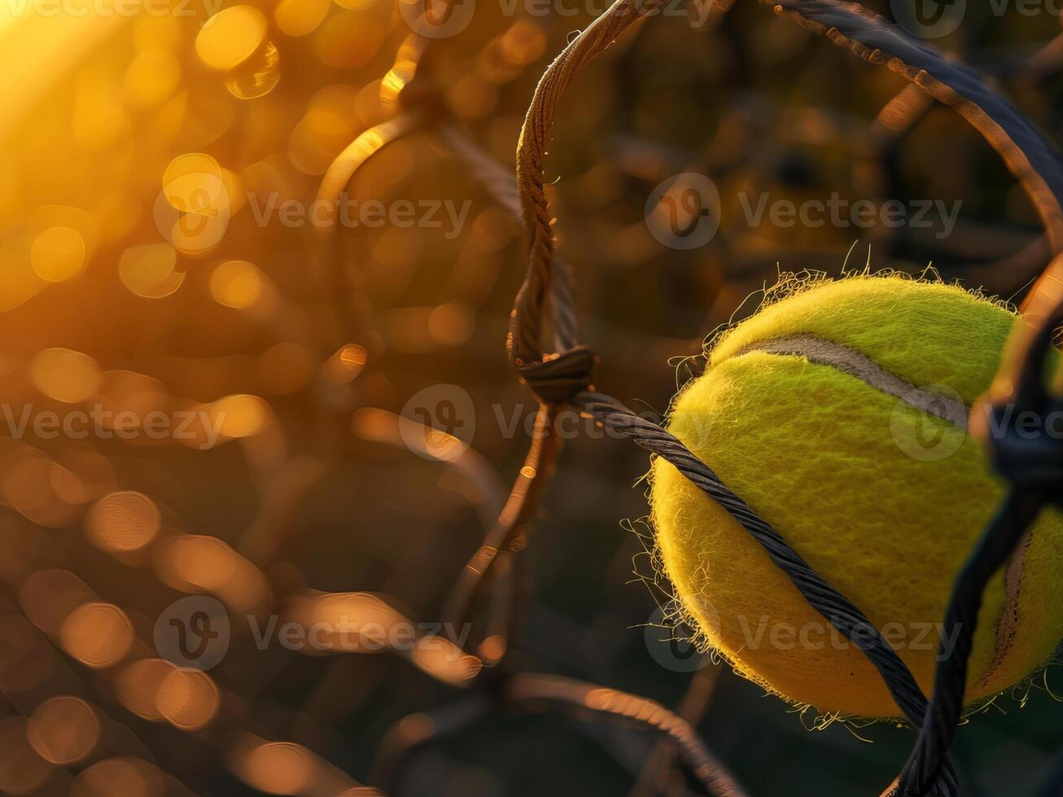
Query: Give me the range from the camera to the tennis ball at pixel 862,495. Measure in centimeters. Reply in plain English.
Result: The camera's distance to the tennis ball at pixel 862,495 comes out to 17.6 cm.
